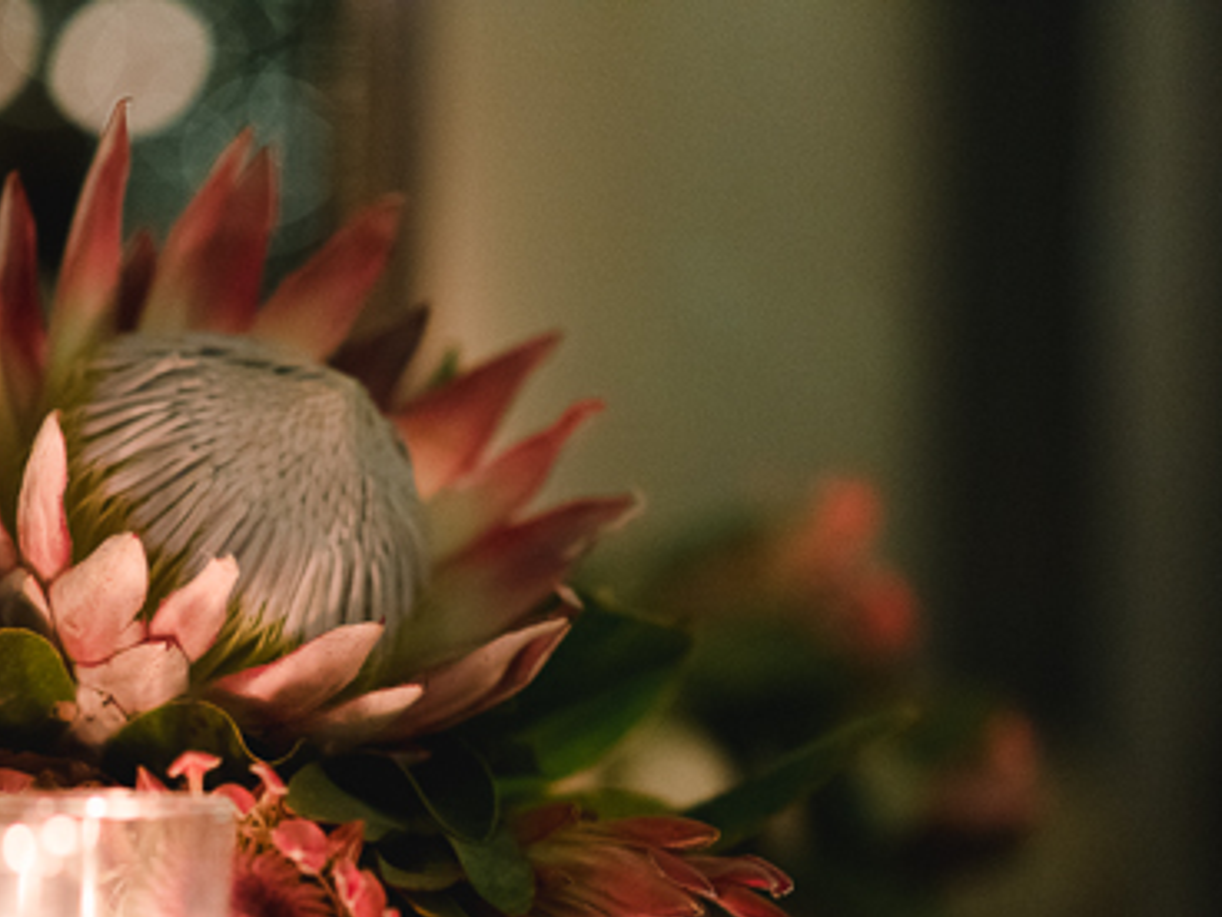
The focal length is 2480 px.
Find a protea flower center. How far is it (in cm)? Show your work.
Position in the image: (250, 483)
Endpoints: (91, 380), (420, 589)
Size in the image = √((420 - 91)² + (589 - 380)²) = 390 px
Actual size ≈ 8.5 cm
Distance from the camera = focal length × actual size / size in the image = 2480 × 8.5 / 390 = 54.1 cm
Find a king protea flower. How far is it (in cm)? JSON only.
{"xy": [240, 473], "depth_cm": 53.6}
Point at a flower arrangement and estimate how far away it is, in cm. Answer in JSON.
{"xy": [293, 649], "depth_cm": 53.6}
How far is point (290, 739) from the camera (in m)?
0.54
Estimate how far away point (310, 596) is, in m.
0.54
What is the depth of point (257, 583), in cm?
53.0
